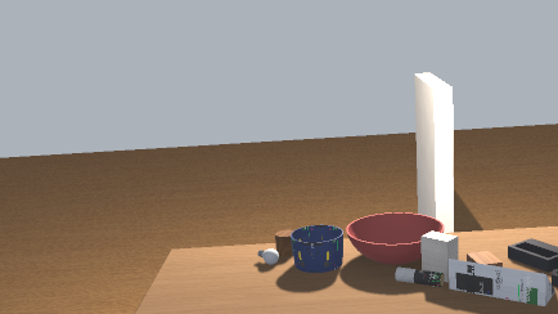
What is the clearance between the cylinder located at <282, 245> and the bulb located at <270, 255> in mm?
23
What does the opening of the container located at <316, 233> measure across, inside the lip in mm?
83
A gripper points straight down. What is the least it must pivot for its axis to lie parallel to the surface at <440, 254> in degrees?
0
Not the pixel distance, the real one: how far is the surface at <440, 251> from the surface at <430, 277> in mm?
42
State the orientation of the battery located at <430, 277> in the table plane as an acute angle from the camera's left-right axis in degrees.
31
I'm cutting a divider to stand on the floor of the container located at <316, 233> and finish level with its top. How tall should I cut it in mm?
50
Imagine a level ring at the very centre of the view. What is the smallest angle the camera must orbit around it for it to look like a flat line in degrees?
13
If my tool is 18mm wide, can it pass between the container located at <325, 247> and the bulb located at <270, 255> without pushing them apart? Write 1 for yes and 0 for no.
1
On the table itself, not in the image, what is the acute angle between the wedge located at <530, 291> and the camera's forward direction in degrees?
53
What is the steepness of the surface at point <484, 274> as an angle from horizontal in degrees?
90
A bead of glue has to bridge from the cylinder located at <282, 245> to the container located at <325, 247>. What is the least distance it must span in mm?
21
